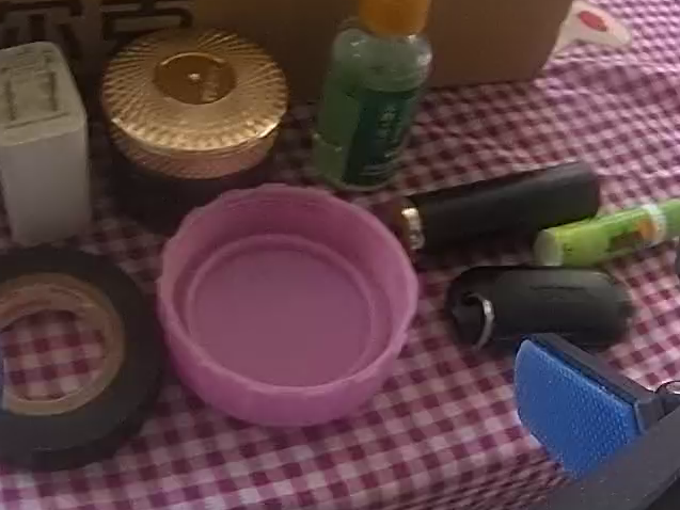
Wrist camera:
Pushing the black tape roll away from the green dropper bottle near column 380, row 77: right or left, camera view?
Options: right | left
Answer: left
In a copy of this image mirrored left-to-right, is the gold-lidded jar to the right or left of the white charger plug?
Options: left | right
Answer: left
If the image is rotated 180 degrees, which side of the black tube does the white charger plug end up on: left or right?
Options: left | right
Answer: right
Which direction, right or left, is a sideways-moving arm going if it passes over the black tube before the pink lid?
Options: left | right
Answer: left
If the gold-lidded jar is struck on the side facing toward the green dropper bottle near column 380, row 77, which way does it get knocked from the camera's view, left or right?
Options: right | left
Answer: left
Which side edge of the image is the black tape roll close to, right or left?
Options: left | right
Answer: left
